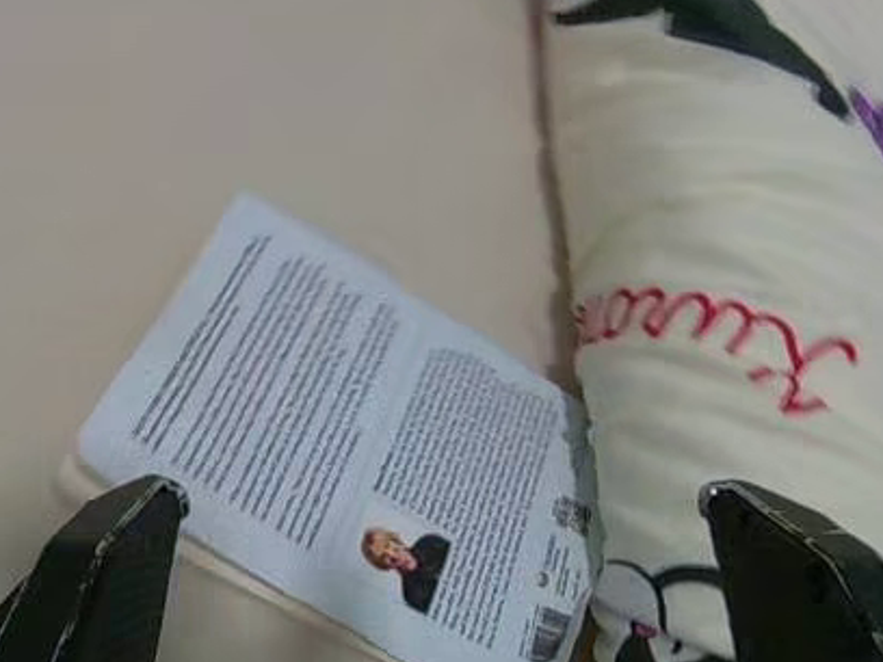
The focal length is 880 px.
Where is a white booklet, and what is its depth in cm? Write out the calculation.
Pixel: (347, 448)
Edge pixels: (145, 336), (593, 576)
Apparent size = sqrt((593 - 145)**2 + (576 - 336)**2) = 508 px
Actual size ~ 17.4 cm
Distance from the camera = focal length * actual size / apparent size = 880 * 17.4 / 508 = 30.1 cm
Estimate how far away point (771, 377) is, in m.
0.284
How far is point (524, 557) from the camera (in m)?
0.302
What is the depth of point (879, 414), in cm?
28.0
